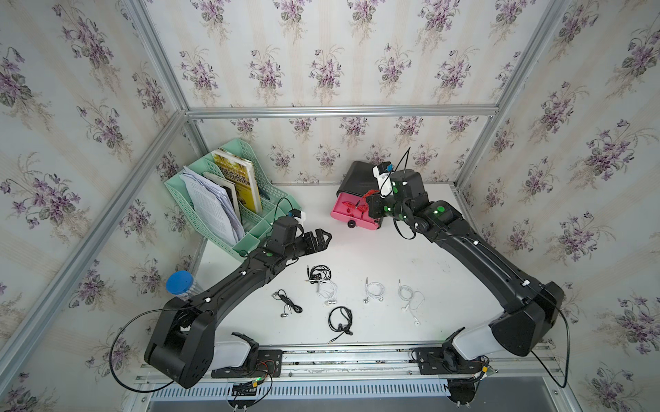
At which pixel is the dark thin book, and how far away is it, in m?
(228, 186), 0.930 m
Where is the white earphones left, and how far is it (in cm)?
(327, 289), 89.7 cm
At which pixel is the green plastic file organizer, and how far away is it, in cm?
(275, 209), 102.7 cm
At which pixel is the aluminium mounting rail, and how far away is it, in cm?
(326, 360), 76.6 cm
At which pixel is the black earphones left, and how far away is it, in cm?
(281, 294), 87.8 cm
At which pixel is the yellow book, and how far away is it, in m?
(240, 171), 0.933 m
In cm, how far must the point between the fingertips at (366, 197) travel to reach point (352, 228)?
18.6
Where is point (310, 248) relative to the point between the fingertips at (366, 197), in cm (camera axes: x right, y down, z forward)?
-16.8, 15.0, -1.9
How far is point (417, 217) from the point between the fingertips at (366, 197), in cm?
24.7
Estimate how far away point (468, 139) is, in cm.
107.4
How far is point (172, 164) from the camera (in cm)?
91.8
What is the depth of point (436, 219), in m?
0.512
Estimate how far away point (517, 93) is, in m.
0.895
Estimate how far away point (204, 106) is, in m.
0.954
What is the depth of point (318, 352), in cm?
78.2
